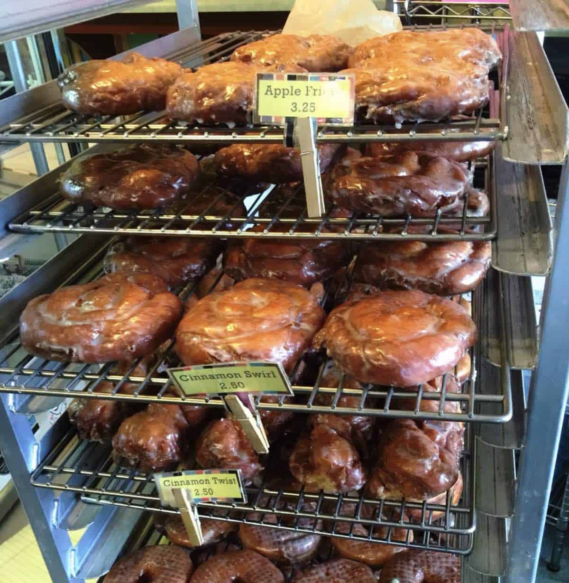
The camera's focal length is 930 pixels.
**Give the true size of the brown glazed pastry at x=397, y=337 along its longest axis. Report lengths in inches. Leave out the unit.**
5.2

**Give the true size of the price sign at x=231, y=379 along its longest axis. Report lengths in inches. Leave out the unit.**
3.7

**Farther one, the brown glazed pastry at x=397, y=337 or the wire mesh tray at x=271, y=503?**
wire mesh tray

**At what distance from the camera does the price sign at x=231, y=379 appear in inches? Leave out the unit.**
29.2

